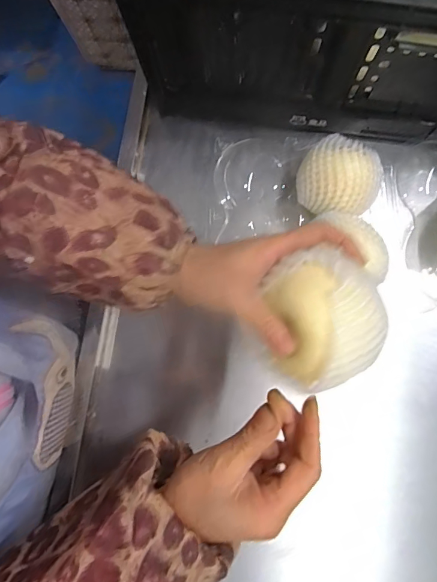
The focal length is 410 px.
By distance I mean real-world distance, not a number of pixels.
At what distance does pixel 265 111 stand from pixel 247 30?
0.433 feet

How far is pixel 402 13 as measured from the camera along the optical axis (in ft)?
0.907

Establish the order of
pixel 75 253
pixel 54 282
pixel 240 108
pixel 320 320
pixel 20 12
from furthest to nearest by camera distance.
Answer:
pixel 20 12, pixel 240 108, pixel 54 282, pixel 75 253, pixel 320 320

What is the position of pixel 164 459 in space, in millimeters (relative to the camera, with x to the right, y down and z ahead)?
(-38, 121, 342)

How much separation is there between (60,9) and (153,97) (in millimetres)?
934

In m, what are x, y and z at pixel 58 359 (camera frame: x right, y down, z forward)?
(-0.141, 0.056, 0.402)

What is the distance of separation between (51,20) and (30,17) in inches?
2.73

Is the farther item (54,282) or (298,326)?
(54,282)

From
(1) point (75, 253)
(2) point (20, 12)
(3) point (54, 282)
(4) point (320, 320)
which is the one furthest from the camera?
(2) point (20, 12)

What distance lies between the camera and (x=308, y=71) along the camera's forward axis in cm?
39.0

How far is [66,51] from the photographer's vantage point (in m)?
1.387

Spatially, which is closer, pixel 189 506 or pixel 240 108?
pixel 189 506

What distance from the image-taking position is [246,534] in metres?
0.283

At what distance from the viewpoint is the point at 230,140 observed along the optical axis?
45.6cm

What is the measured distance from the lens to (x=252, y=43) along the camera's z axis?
35.4 cm

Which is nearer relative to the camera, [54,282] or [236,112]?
[54,282]

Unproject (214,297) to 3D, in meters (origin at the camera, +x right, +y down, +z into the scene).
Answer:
(-0.001, 0.002, 0.282)

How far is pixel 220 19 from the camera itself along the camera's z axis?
12.62 inches

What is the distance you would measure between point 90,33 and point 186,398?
119.8 cm

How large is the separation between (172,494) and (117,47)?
1382 millimetres

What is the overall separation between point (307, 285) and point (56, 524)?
26.1cm

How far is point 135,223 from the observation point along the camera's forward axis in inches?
11.72

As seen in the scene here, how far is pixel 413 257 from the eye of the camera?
0.479m
